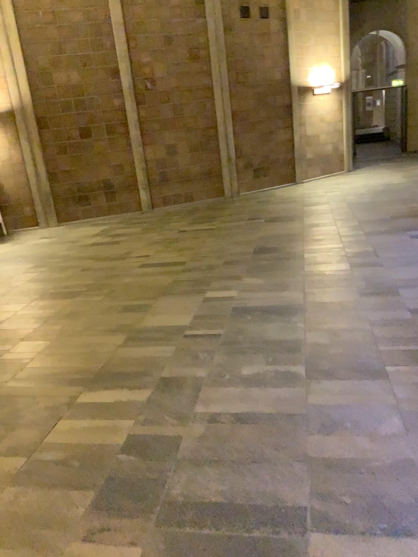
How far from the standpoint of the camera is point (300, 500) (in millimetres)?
1839

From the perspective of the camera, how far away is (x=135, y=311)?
13.4ft

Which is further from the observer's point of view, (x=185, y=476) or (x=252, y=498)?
(x=185, y=476)

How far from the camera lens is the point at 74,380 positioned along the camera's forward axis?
3.00 m

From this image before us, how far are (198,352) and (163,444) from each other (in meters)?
0.97

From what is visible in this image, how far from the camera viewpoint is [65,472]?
2154mm

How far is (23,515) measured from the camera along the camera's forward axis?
192 cm

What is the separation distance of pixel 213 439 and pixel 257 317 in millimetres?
1521

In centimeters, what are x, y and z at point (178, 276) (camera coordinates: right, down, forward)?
(-31, 4, 489)

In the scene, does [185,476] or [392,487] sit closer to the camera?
[392,487]

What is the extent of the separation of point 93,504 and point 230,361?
131 centimetres

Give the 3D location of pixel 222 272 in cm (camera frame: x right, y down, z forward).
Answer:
(15, 0, 487)

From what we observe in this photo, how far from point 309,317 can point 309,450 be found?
5.06ft

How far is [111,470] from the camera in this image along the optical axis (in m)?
2.14

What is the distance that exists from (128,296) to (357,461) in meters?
2.93

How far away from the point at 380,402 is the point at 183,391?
1093mm

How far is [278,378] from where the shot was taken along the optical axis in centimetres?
274

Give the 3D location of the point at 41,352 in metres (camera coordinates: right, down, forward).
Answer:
(-1.25, 0.60, 3.48)

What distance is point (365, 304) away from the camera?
11.9 ft

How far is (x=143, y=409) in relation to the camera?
2.59 meters
